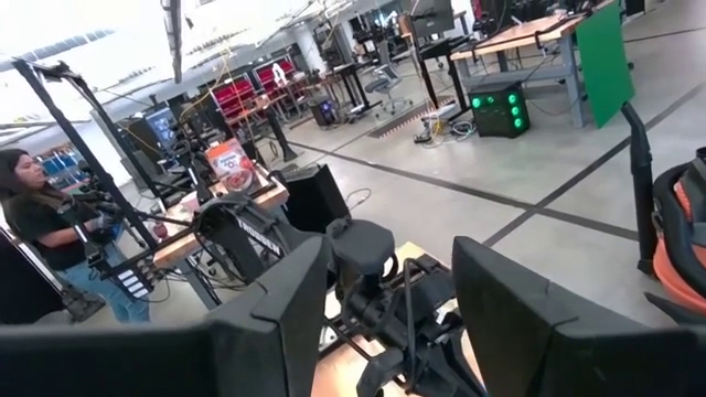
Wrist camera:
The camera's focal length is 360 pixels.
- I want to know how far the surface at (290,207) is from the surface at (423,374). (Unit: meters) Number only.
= 2.76
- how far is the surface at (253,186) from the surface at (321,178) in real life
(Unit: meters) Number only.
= 0.79
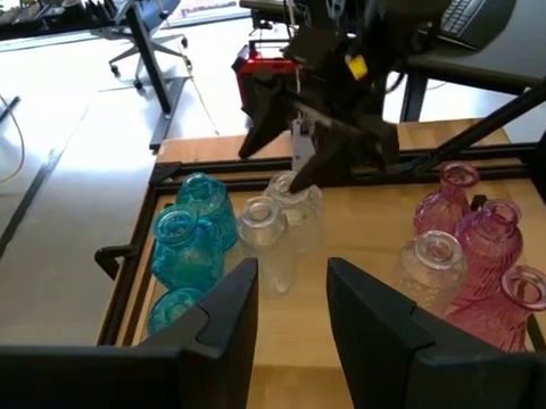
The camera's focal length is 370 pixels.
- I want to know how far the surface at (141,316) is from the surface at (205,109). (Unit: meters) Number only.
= 1.91
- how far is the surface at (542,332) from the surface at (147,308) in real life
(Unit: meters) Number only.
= 0.58
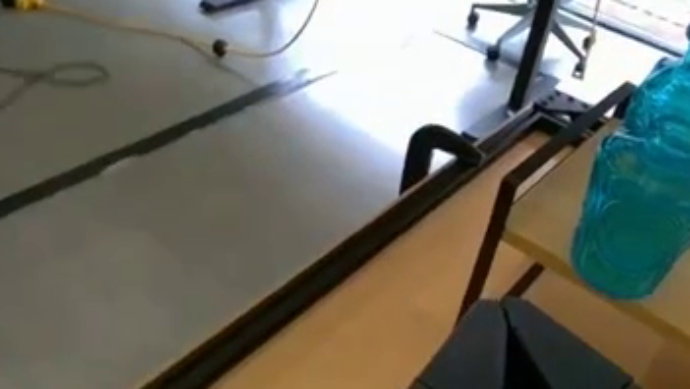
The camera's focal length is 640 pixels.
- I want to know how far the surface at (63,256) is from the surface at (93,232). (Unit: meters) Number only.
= 0.10
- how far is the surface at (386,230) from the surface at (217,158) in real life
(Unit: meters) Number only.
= 1.50
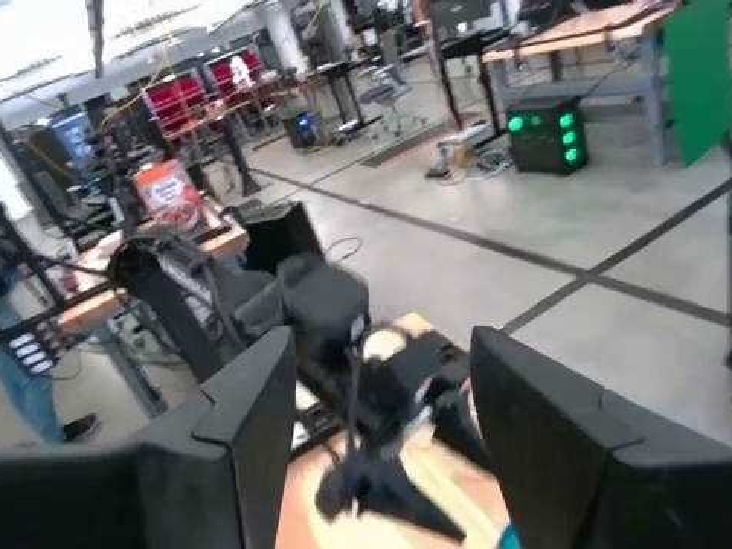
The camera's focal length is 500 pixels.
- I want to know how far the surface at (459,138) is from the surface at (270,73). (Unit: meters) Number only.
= 2.23
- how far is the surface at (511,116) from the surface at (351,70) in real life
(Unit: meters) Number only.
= 2.39
